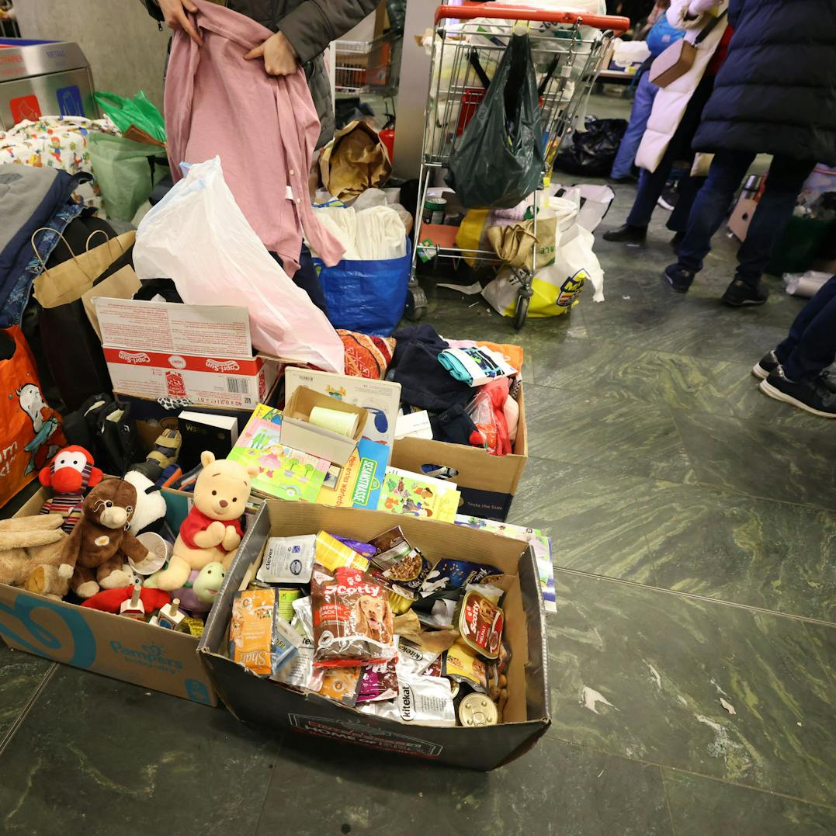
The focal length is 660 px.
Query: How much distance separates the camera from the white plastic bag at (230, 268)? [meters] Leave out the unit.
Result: 1.423
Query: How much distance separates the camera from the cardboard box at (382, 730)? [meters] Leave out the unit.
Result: 1.017
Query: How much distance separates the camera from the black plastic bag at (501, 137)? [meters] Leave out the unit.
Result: 1.994
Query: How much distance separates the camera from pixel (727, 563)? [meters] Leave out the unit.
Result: 1.552
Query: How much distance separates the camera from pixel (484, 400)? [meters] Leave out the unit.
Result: 1.604
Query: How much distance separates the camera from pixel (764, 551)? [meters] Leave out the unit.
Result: 1.591
